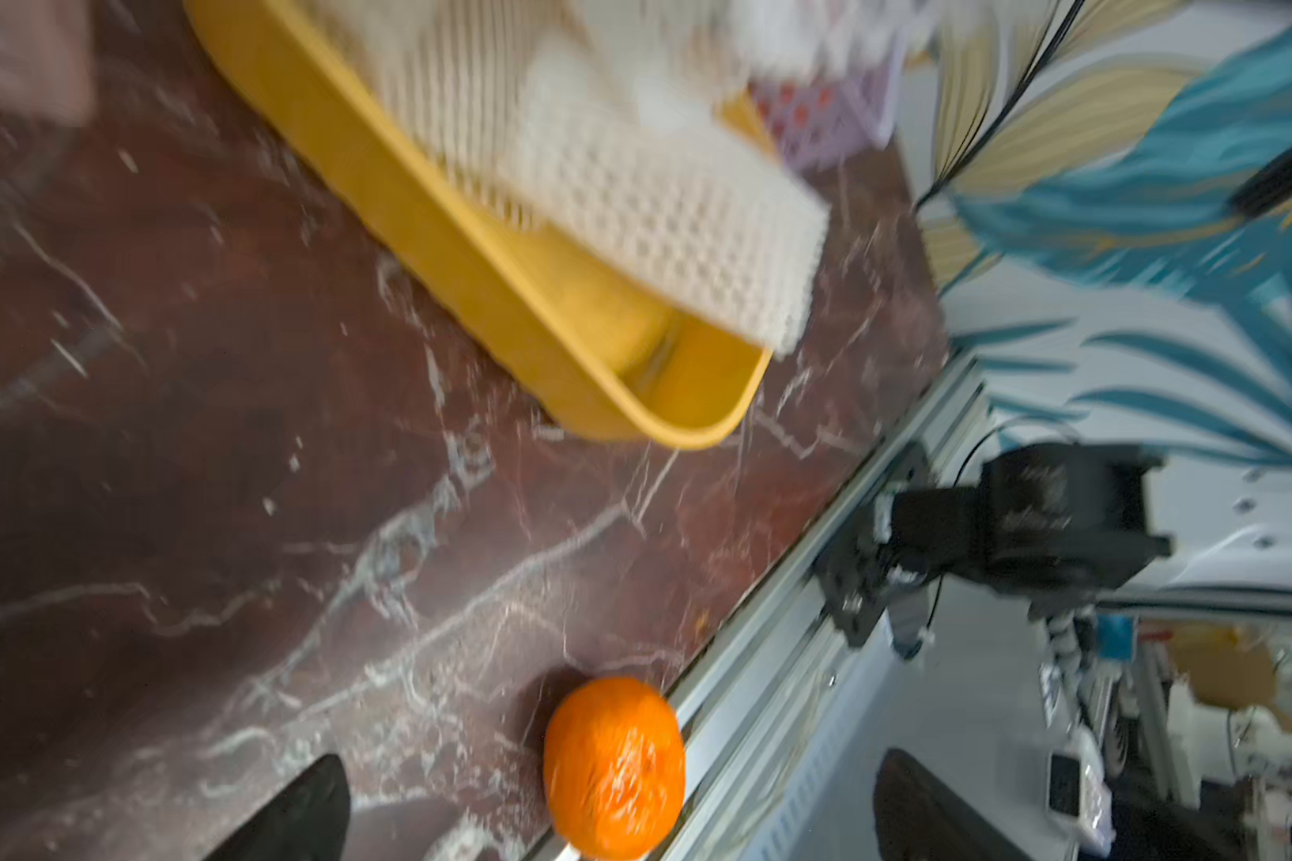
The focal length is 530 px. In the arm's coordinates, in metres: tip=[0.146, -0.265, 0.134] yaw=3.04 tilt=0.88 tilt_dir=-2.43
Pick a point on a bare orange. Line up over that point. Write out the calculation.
Bare orange: at (613, 769)
Where the gripper would land: (386, 660)
Gap right in the picture ≈ 0.068 m
Gap up in the picture ≈ -0.039 m
Picture right, in the arm's axes = (cos(yaw), sin(yaw)) = (cos(3.04), sin(3.04)) = (-0.995, 0.101)
Picture up, in the arm's axes = (-sin(yaw), cos(yaw)) = (-0.101, -0.995)
Move = gap right × picture right + gap up × picture up = 0.068 × (-0.995, 0.101) + (-0.039) × (-0.101, -0.995) = (-0.064, 0.046) m
Target = tip + move = (0.146, -0.265) + (-0.064, 0.046) = (0.082, -0.219) m
Length of the move = √((-0.064)² + 0.046²) = 0.079 m
Lined up before moving (within 0.02 m)? 0.079 ≥ 0.02, so no
